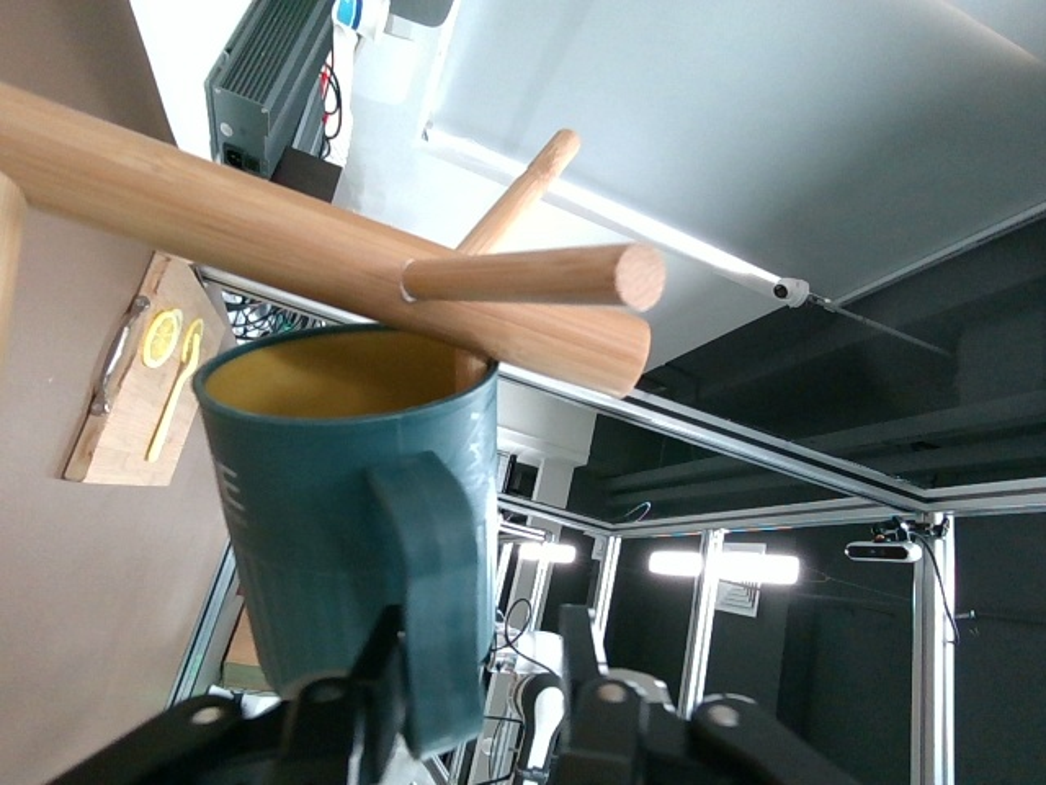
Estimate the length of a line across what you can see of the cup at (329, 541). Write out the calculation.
Actual size ≈ 6.5 cm
Edges: (231, 541), (494, 541)
Size in pixels = 494 - 231 = 263 px
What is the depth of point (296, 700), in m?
0.114
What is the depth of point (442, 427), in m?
0.153
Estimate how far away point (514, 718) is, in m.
1.237
